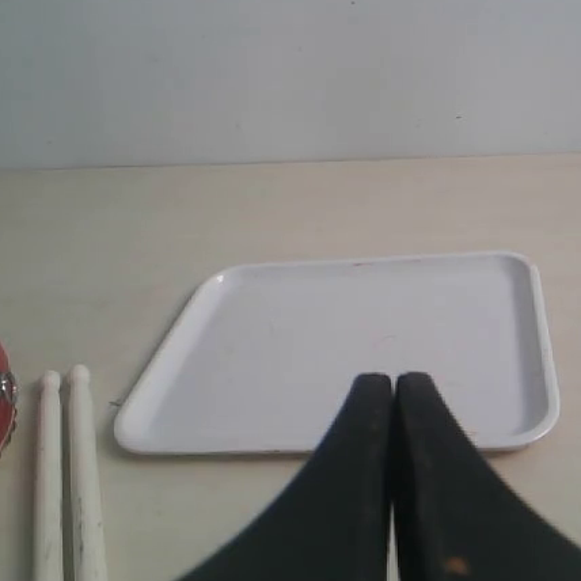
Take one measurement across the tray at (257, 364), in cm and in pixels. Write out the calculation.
Physical size ≈ 26.2 cm
Edge pixels: (154, 355), (550, 350)
Size in the image = √((550 − 154)² + (355 − 350)²) = 396 px
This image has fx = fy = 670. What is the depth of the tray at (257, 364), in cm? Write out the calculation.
Depth = focal length × physical size ÷ size in the image = 670 × 26.2 ÷ 396 = 44.3 cm
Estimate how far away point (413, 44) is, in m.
0.655
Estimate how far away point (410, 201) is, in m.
0.628
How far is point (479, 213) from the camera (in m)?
0.590
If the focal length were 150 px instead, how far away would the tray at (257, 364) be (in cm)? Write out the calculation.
Depth = focal length × physical size ÷ size in the image = 150 × 26.2 ÷ 396 = 9.9 cm
